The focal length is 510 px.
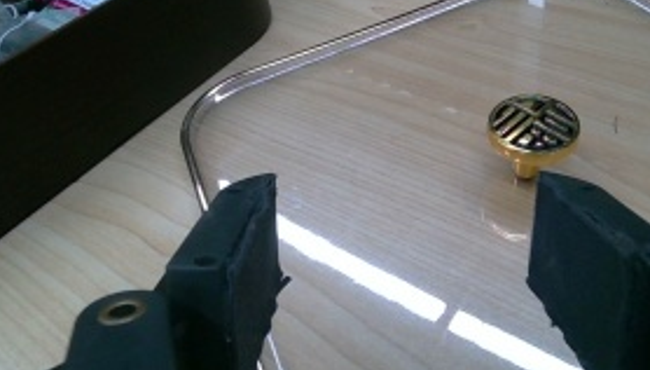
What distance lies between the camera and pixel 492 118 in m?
0.187

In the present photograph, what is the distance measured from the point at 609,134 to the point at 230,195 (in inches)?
7.21

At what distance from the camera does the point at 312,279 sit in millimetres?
190

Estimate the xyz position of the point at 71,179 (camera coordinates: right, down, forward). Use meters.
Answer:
(-0.117, -0.003, 0.245)

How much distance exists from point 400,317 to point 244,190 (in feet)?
0.331

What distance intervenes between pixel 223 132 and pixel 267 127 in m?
0.022

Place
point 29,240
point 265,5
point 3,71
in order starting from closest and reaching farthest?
point 3,71 → point 29,240 → point 265,5

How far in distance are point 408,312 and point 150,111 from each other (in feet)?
0.548

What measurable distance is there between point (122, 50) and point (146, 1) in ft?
0.082

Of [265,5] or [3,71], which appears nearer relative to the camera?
[3,71]

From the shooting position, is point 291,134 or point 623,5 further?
point 623,5

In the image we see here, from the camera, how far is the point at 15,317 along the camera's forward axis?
203 millimetres

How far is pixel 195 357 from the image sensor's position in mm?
72

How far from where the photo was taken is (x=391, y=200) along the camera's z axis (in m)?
0.207

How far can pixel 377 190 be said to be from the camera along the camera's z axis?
211mm

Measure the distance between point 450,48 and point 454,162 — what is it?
0.083 meters

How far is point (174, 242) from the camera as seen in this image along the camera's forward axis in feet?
0.698

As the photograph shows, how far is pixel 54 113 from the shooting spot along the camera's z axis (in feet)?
0.740

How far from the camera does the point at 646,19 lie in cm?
25.4

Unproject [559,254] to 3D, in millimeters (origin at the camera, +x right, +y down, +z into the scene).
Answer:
(41, 12, 87)

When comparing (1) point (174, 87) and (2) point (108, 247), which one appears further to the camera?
(1) point (174, 87)

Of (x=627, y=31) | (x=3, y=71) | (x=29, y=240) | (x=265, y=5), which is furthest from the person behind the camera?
(x=265, y=5)

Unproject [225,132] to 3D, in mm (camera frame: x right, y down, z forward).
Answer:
(-48, -26, 252)
